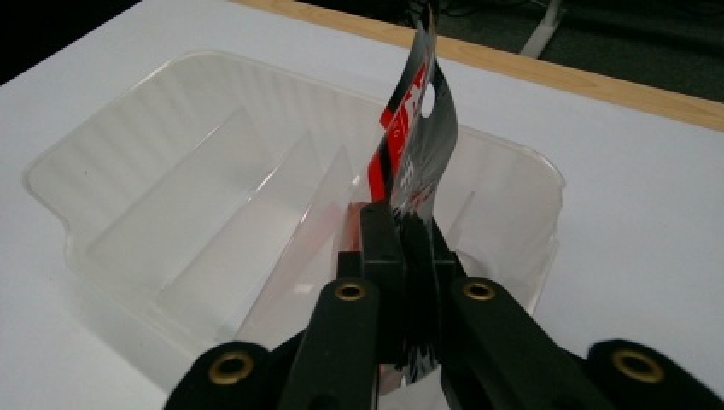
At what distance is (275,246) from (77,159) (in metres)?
0.119

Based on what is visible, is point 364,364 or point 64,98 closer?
point 364,364

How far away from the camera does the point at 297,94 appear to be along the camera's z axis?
219 millimetres

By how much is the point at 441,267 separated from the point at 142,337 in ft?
0.717

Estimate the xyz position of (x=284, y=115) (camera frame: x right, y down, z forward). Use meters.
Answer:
(-0.049, -0.057, 0.238)

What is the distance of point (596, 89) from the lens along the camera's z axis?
0.345 m

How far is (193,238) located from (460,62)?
298 millimetres

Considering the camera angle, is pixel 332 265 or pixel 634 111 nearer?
pixel 332 265

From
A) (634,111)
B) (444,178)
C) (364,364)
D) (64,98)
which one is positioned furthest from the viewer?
(64,98)

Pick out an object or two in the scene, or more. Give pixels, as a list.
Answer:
- packet (419, 128)

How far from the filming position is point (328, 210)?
21.1cm

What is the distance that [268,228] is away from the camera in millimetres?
226

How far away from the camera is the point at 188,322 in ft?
0.649

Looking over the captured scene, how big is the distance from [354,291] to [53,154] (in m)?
0.203

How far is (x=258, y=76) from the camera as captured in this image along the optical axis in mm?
226

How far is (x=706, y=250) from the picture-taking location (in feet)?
0.754

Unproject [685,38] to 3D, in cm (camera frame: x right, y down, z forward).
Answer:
(124.6, -63.9, 141.9)

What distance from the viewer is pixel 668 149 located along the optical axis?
0.275 m
